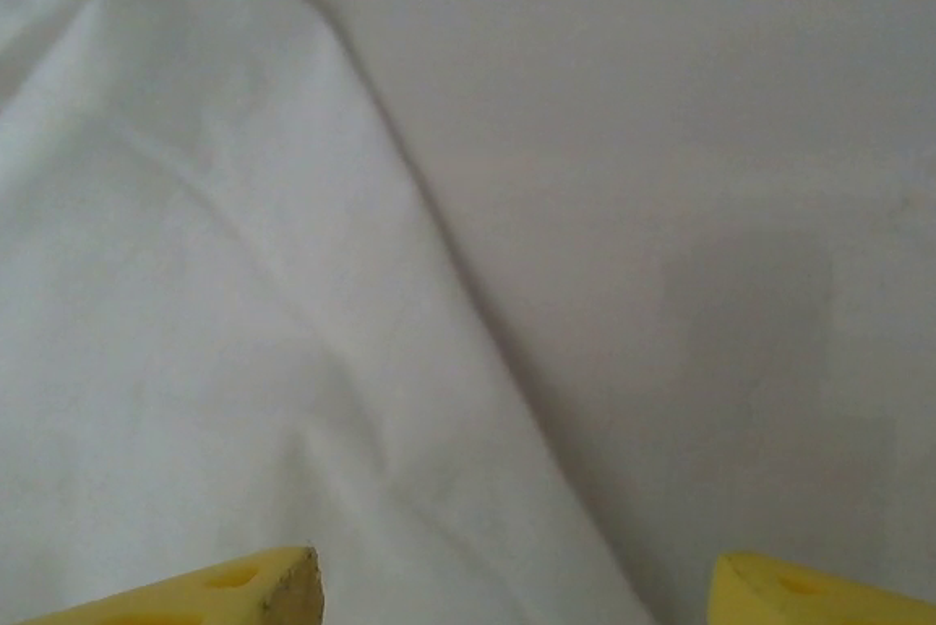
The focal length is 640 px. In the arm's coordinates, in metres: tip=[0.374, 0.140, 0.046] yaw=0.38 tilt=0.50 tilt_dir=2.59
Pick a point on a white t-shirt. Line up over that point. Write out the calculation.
White t-shirt: pixel (201, 336)
Where the gripper would land: (564, 515)
Error right in the image ≈ -0.087 m
Error up in the image ≈ 0.034 m
Image right, in the arm's axes = (cos(yaw), sin(yaw)) = (cos(0.38), sin(0.38)) = (0.929, 0.371)
Image up, in the arm's axes = (-sin(yaw), cos(yaw)) = (-0.371, 0.929)
Move = error right × image right + error up × image up = -0.087 × (0.929, 0.371) + 0.034 × (-0.371, 0.929) = (-0.093, -0.001) m
New position = tip + move = (0.374, 0.140) + (-0.093, -0.001) = (0.281, 0.139) m
Distance to move = √((-0.093)² + (-0.001)²) = 0.093 m
Lined up to begin with (within 0.02 m)? 0.093 ≥ 0.02, so no
